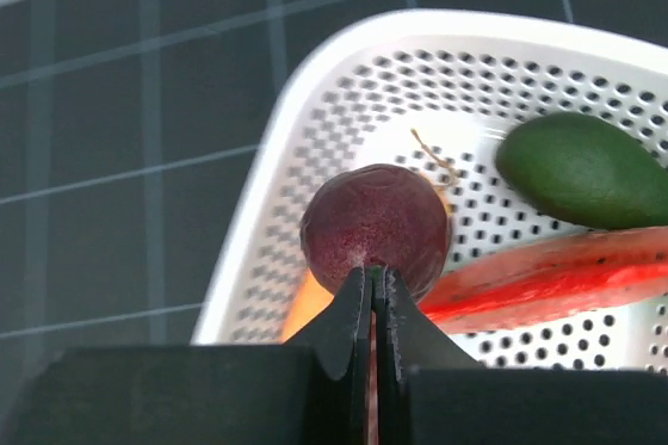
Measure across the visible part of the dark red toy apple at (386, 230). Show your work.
Real span ≈ 5.7 cm
Edges: (301, 224), (449, 235)
Span in pixels = √((449 − 301)² + (235 − 224)²) = 148 px
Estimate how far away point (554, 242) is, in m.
0.249
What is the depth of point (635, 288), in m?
0.206
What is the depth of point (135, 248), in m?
0.344
